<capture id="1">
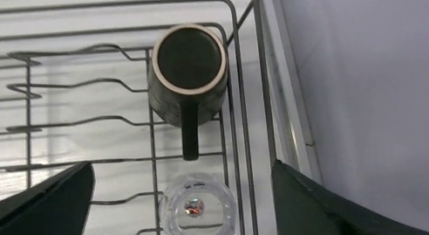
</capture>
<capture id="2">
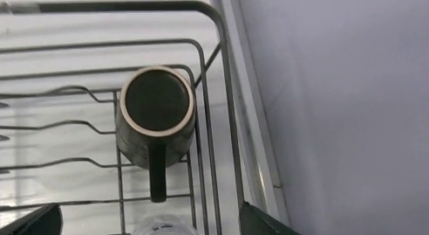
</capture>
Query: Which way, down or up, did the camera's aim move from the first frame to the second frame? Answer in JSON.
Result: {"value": "up"}
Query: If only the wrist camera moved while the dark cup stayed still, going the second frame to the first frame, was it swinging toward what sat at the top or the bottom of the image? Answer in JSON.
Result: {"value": "the bottom"}
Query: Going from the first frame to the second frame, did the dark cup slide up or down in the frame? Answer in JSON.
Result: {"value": "down"}
